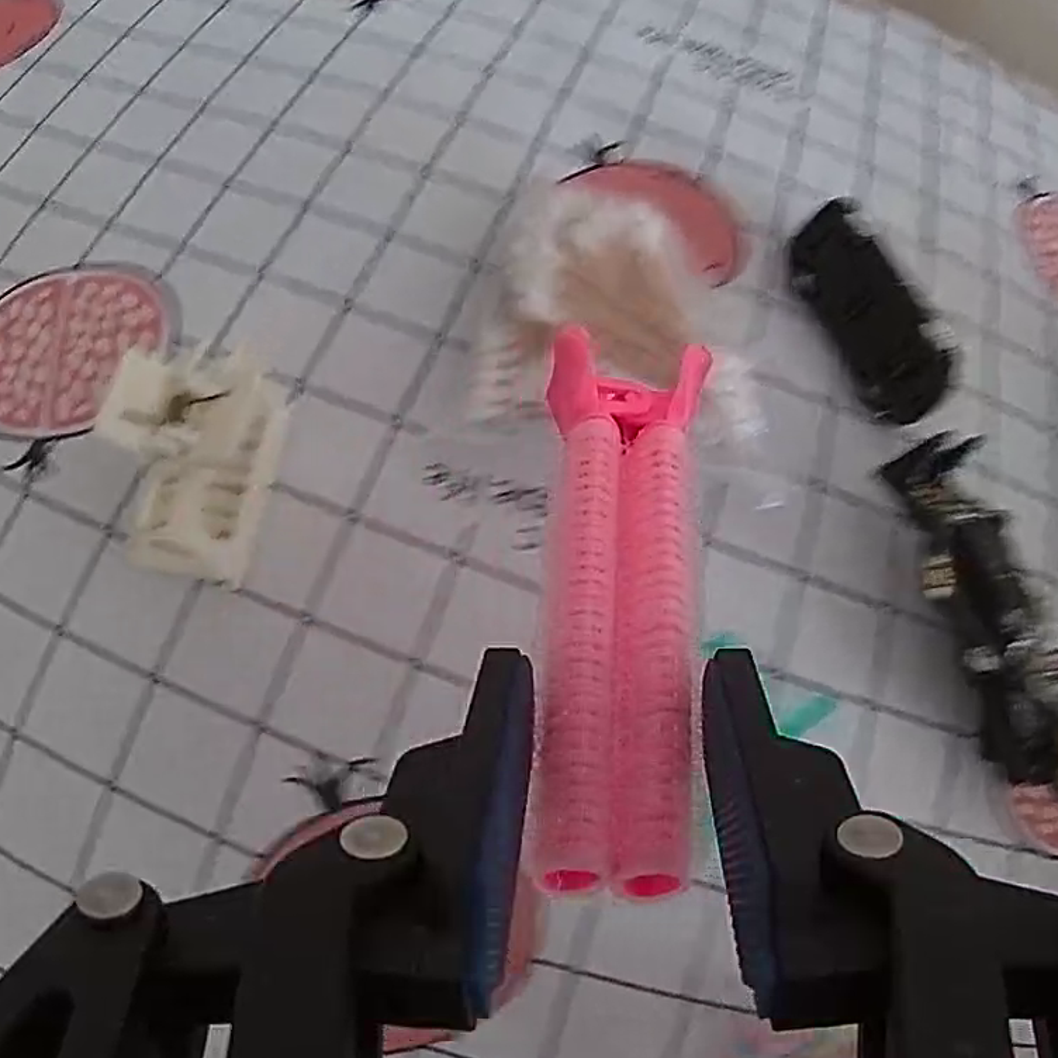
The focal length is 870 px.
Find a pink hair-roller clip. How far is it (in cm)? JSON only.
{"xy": [615, 761], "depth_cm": 12.1}
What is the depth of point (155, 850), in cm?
16.7
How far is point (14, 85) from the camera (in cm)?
25.3
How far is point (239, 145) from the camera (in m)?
0.260
